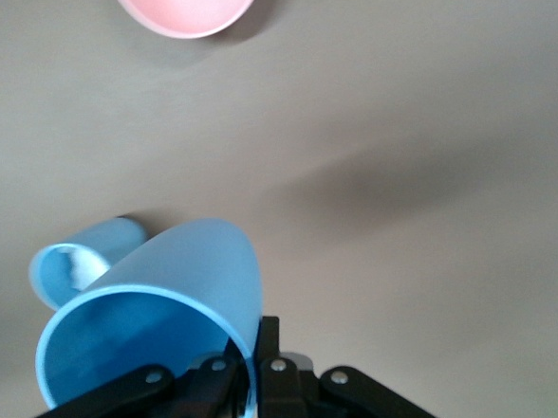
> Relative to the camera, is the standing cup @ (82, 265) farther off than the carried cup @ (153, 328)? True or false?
True
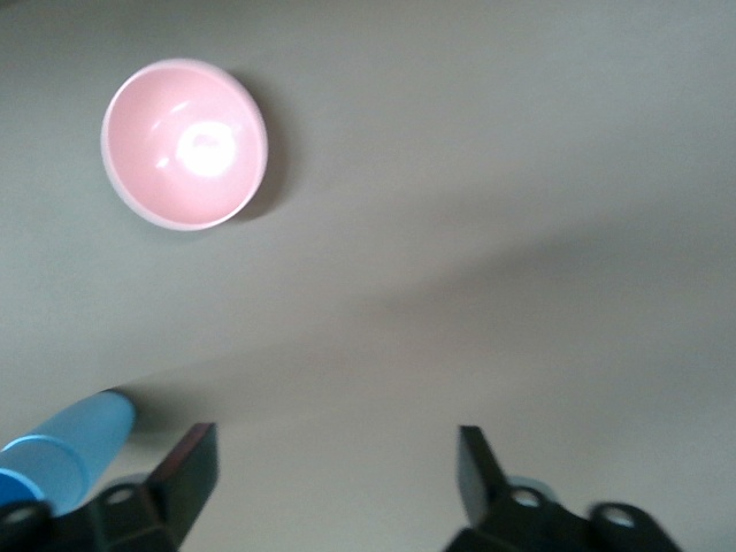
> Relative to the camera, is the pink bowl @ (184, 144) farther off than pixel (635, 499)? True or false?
False
